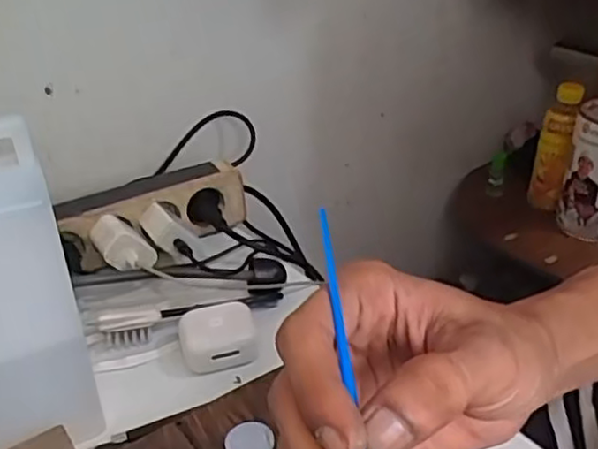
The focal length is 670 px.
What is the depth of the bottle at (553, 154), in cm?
91.7
